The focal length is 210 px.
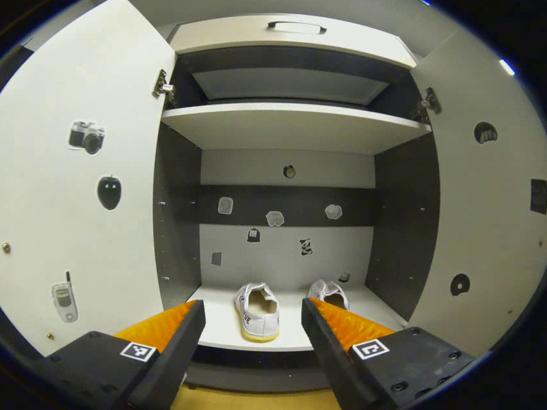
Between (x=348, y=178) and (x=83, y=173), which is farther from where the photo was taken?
(x=348, y=178)

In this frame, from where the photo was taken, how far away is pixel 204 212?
1.762ft

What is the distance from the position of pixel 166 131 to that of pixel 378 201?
0.55m

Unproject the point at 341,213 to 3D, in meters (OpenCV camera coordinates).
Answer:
(0.189, 0.027, 0.550)

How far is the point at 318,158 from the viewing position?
545 millimetres

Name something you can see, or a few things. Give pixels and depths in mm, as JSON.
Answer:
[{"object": "shoe cabinet", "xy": [289, 126], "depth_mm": 369}]

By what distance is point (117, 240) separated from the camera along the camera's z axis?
18.7 centimetres

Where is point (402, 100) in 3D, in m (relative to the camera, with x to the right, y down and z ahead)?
(0.306, -0.270, 0.348)

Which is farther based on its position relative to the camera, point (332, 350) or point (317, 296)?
point (317, 296)

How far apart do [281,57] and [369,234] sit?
56.2 centimetres

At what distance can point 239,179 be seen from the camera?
0.54m

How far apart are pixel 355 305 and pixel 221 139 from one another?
0.56 meters

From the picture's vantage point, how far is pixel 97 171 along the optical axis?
0.505 ft

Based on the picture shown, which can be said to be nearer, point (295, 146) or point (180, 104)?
point (180, 104)

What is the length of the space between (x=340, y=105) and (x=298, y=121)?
0.995 ft

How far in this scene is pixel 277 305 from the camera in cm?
35.6

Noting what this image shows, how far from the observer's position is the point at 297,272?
21.73 inches

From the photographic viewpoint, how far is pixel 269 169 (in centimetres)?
54.1
